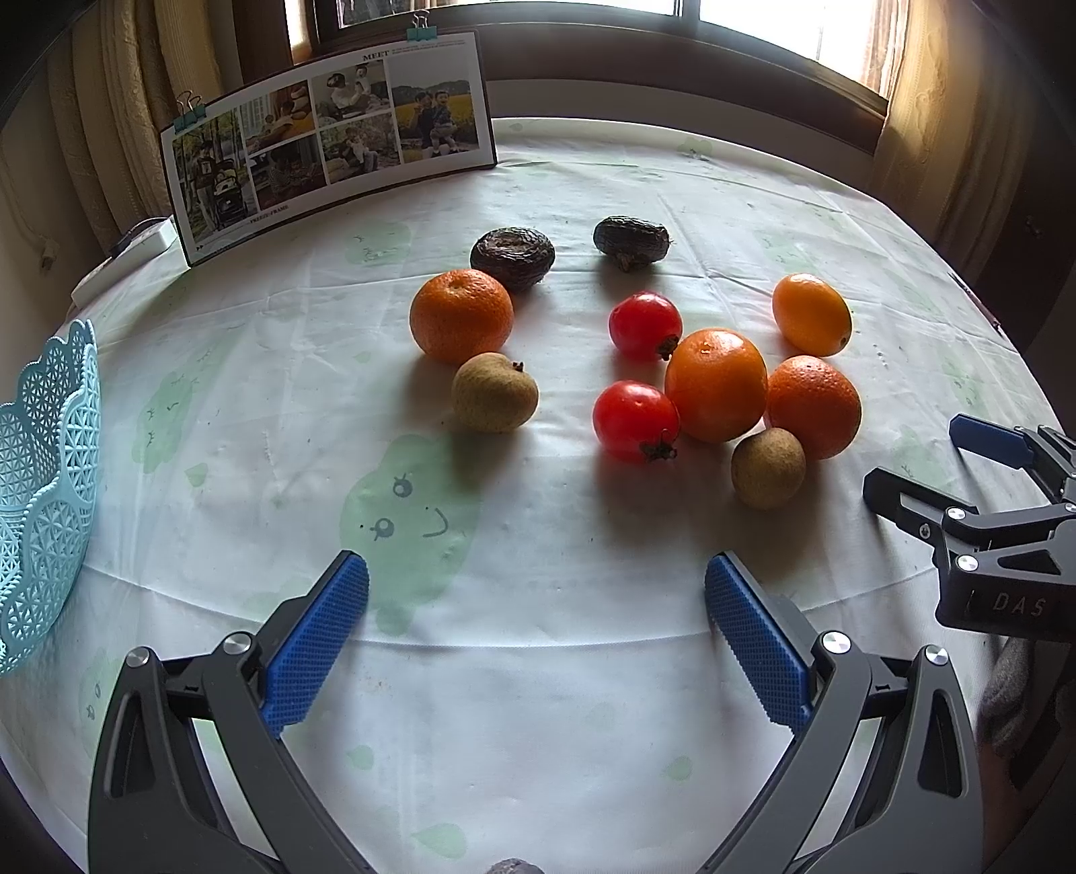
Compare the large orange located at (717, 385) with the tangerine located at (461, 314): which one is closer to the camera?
the large orange
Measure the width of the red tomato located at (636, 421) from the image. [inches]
1.0 in or so.
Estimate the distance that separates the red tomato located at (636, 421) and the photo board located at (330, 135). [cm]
~33.6 cm
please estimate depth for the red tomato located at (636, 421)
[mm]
I'd say 118 mm.
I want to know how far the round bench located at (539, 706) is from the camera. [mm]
Roughly 91 mm.
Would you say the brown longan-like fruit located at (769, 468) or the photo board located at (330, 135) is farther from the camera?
I'd go with the photo board.
